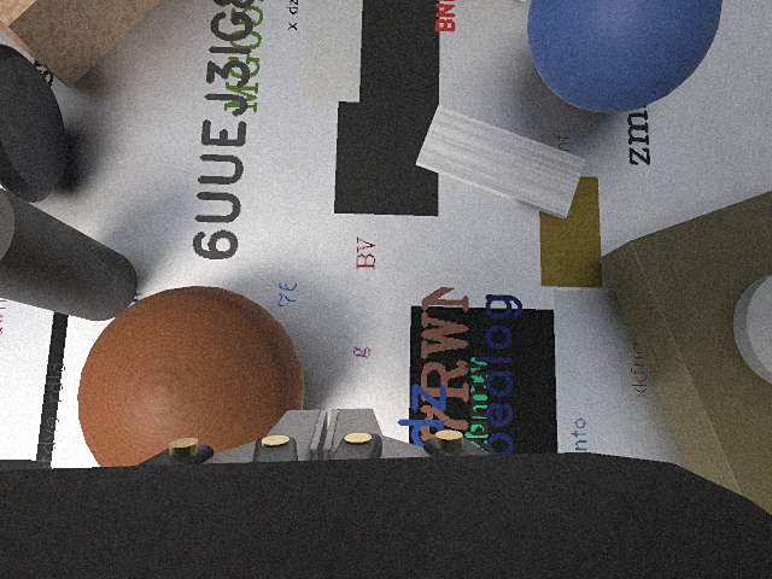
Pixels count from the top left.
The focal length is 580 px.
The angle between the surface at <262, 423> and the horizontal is 50 deg.
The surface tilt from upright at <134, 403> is 80 deg.
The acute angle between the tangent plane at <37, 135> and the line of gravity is 0 deg.
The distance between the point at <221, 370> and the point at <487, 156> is 136 millimeters.
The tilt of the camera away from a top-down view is 10 deg.
